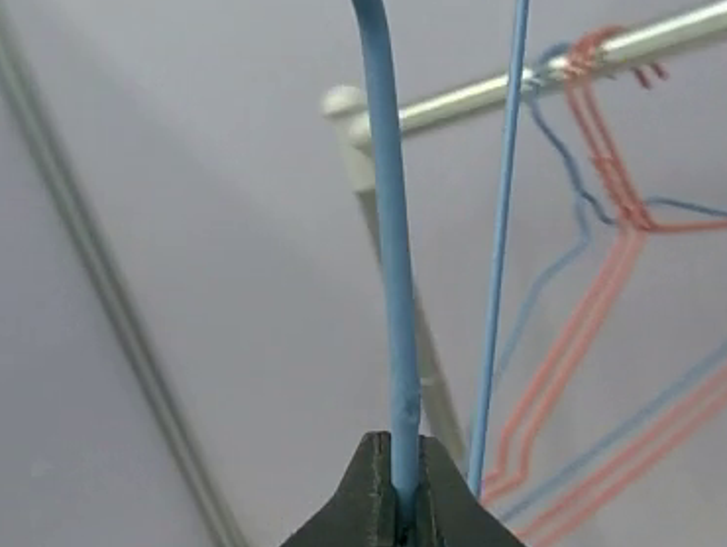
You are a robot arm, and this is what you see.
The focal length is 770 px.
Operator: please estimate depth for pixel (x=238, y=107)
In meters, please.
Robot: The camera is 0.820 m from pixel (x=238, y=107).
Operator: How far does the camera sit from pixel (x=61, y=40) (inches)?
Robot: It's roughly 36.4 in from the lens.
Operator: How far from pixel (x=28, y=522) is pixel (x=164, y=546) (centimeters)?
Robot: 19.9 cm or so.
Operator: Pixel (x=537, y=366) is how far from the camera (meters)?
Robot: Around 0.730 m.
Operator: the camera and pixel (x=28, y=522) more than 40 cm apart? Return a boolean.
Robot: true
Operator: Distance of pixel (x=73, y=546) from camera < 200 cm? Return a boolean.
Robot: true
